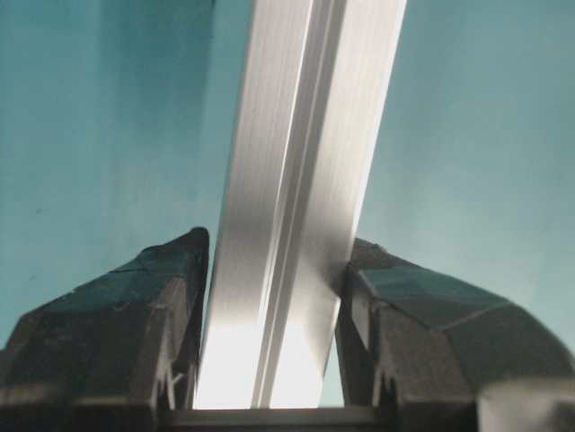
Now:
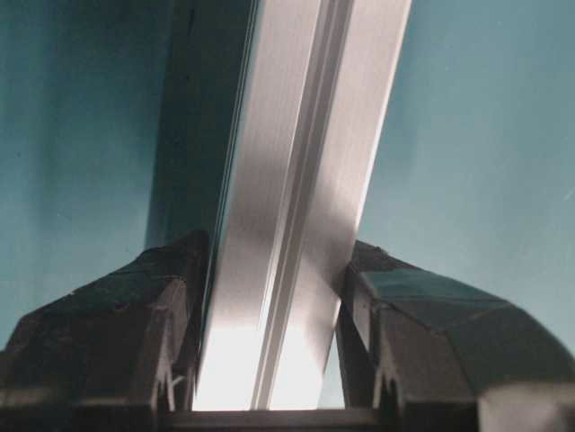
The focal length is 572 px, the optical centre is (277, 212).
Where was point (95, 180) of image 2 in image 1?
[154, 101]
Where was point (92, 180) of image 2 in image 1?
[152, 101]
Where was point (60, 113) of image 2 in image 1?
[132, 58]
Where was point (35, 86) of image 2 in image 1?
[116, 41]
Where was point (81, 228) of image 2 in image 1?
[145, 133]
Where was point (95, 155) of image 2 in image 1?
[154, 85]
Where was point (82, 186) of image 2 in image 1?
[145, 106]
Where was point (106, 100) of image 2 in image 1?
[160, 49]
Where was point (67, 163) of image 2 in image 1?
[136, 90]
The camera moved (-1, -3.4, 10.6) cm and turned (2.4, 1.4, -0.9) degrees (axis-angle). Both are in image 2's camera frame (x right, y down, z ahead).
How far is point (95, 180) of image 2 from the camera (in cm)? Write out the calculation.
Same point in image 1: (154, 101)
Lens distortion: small
Corrected for the turn = (154, 101) rotated by (-2.4, -1.4, 0.9) degrees = (142, 123)
Disparity in y = 123 - 180 = -57 px
Pixels from centre = 123 - 212 = -89 px
Depth = (focal length * move down - pixels from centre * move ahead) / disparity = (572 * (-3.4) - (-89) * 10.6) / (-57) = (-1944.8 - (-943.4)) / (-57) = -1001.4 / (-57) = 17.6 cm
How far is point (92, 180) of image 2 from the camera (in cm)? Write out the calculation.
Same point in image 1: (152, 101)
Lens distortion: small
Corrected for the turn = (152, 101) rotated by (-2.4, -1.4, 0.9) degrees = (140, 123)
Disparity in y = 123 - 180 = -57 px
Pixels from centre = 123 - 212 = -89 px
Depth = (focal length * move down - pixels from centre * move ahead) / disparity = (572 * (-3.4) - (-89) * 10.6) / (-57) = (-1944.8 - (-943.4)) / (-57) = -1001.4 / (-57) = 17.6 cm
